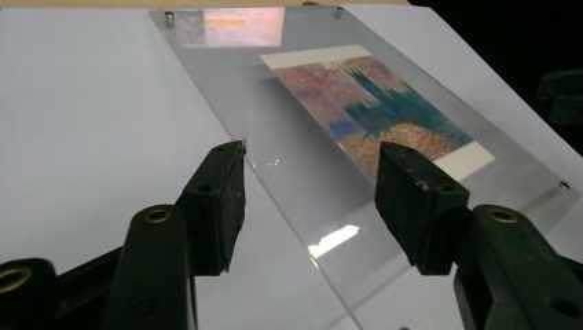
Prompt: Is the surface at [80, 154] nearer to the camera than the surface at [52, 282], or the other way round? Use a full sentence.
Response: Between the surface at [80, 154] and the surface at [52, 282], the nearer to the camera turns out to be the surface at [52, 282].

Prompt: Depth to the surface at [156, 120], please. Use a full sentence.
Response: From where the picture was taken, the surface at [156, 120] is about 225 mm away.

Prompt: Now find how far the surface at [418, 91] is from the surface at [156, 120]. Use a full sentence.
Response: From the surface at [156, 120] to the surface at [418, 91] it is 243 mm.

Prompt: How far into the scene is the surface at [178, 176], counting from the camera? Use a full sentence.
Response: The distance between the camera and the surface at [178, 176] comes out to 210 mm.

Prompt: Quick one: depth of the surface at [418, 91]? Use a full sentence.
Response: Relative to the camera, the surface at [418, 91] sits at a depth of 296 mm.

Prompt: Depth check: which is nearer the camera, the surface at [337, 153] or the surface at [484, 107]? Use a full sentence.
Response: Comparing how far the surface at [337, 153] and the surface at [484, 107] are from the camera, the nearer is the surface at [337, 153].

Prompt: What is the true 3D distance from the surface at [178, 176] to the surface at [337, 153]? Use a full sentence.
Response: Measured in 3D, the distance from the surface at [178, 176] to the surface at [337, 153] is 135 mm.

